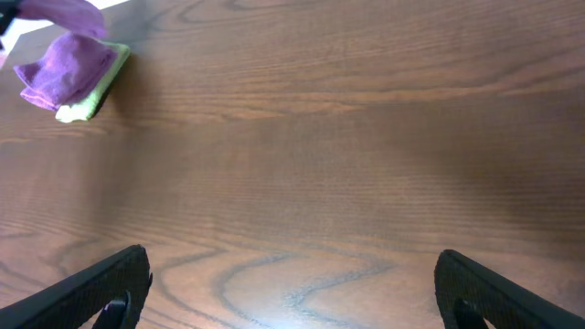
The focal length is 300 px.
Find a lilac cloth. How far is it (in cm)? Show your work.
Pixel: (59, 78)
Endpoints: (25, 98), (104, 45)
Span in pixels = sqrt((104 - 25)^2 + (98 - 45)^2) = 95 px
True span: about 16.3 cm
Distance from the camera = focal length * true span / span in pixels = 300 * 16.3 / 95 = 51.5 cm
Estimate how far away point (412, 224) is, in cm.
29.5
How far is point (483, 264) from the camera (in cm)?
26.3
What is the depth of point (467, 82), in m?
0.327
